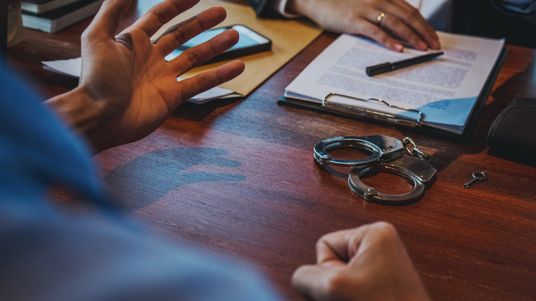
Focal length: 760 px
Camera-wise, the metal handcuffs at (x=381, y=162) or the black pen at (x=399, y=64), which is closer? the metal handcuffs
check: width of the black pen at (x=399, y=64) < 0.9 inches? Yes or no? yes
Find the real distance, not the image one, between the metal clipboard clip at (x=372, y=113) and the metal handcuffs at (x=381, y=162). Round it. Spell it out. four inches
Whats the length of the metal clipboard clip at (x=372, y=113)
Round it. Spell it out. five inches
